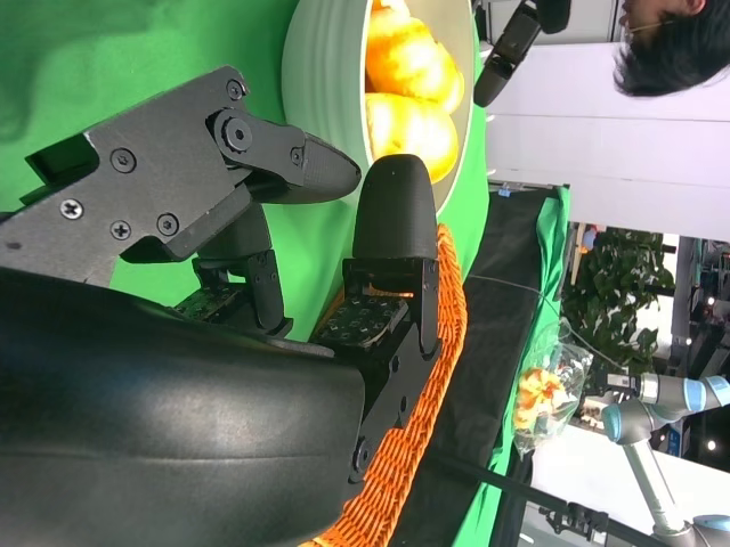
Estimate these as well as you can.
- pixel <339, 286> compared to pixel <583, 206>, nearer: pixel <339, 286>
- pixel <41, 50>/pixel <635, 222> farther from lens: pixel <635, 222>
- 3D dist pixel <339, 286> to pixel <554, 83>: 2.32 m
- direct distance pixel <41, 50>–pixel <549, 460>: 2.08 m
